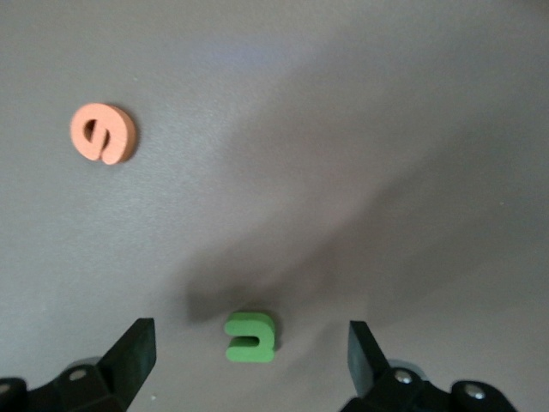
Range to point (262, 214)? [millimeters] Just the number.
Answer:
156
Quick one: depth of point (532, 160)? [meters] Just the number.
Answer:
0.145
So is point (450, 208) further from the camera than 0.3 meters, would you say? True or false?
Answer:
False
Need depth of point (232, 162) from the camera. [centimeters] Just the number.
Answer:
15.3
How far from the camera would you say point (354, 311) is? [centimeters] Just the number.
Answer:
16.4
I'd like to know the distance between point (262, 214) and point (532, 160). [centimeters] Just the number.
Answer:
12.3
